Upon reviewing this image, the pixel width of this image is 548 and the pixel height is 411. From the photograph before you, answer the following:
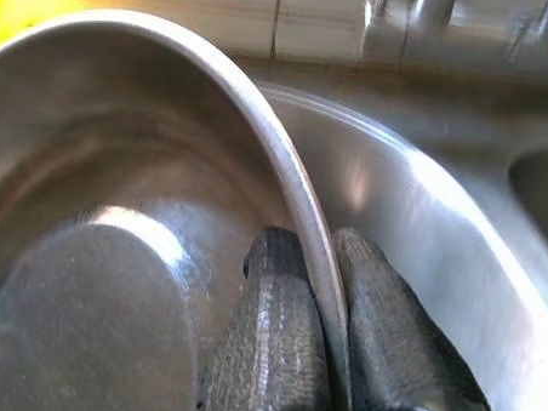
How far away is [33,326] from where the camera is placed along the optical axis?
16.2 centimetres

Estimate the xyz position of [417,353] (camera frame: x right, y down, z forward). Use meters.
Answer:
(0.018, 0.019, 0.063)

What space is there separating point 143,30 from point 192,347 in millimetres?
79

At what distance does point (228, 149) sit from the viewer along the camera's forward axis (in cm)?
12.7

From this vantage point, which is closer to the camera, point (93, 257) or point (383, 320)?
point (383, 320)

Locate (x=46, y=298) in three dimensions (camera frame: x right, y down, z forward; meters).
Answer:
(-0.075, 0.031, 0.162)

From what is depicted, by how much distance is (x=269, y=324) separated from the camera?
6.7cm

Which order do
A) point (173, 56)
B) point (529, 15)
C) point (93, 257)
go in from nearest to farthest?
point (173, 56) < point (93, 257) < point (529, 15)

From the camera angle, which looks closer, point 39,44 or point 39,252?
point 39,44

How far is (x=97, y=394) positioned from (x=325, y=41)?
0.329 meters

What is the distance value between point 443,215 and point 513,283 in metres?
0.062

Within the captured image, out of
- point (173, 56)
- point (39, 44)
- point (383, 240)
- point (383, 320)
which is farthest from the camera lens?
point (383, 240)

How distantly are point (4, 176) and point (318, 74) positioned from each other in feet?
0.866

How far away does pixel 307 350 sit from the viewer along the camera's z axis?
0.064 meters

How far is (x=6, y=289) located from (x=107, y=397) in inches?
2.51

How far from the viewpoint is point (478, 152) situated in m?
0.327

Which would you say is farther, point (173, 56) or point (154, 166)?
point (154, 166)

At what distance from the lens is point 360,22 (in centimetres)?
28.7

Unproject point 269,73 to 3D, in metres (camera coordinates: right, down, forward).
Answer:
(-0.003, -0.101, 0.374)

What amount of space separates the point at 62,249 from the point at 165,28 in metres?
0.093

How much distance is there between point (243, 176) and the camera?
0.413ft

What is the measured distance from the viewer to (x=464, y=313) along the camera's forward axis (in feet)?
0.869

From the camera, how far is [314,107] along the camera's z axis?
1.137ft
